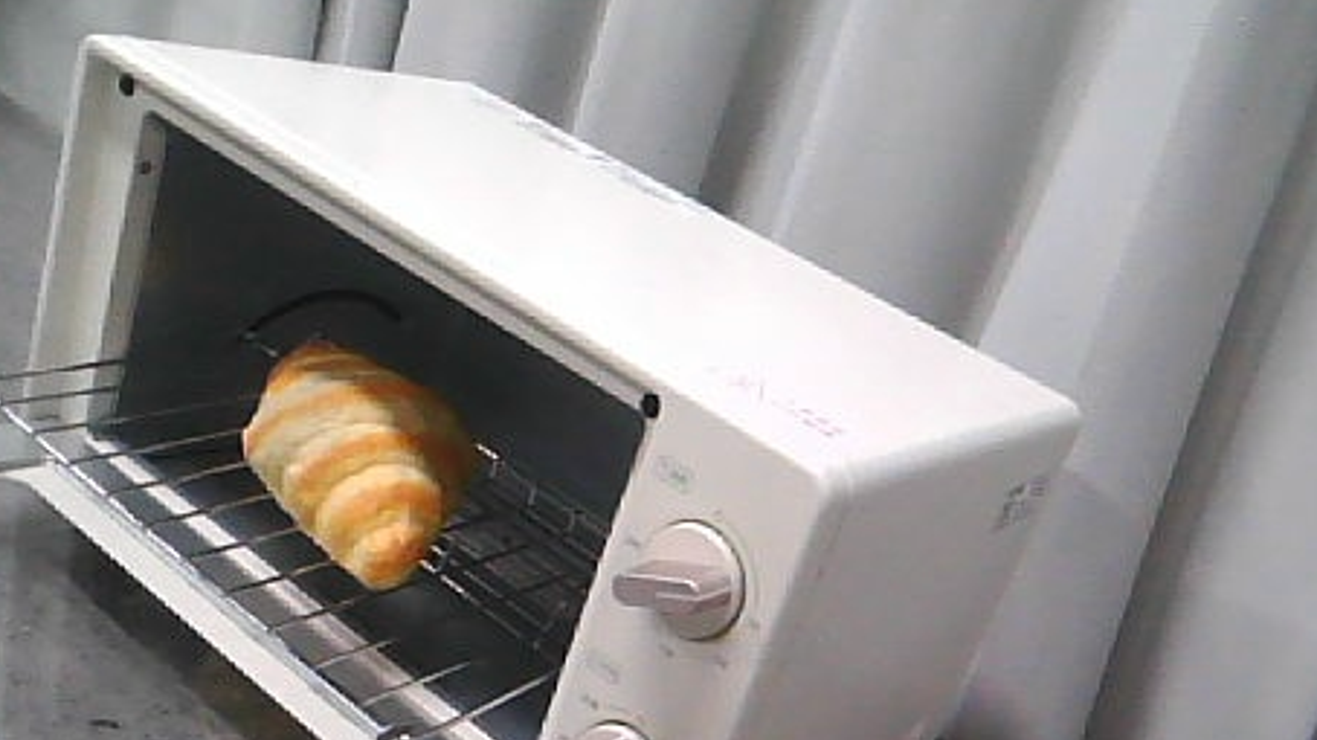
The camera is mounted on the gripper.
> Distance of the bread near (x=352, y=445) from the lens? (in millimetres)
515
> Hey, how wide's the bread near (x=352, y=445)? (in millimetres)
85
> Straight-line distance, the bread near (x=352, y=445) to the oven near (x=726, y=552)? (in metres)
0.172
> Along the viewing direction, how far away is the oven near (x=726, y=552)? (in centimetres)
42.2
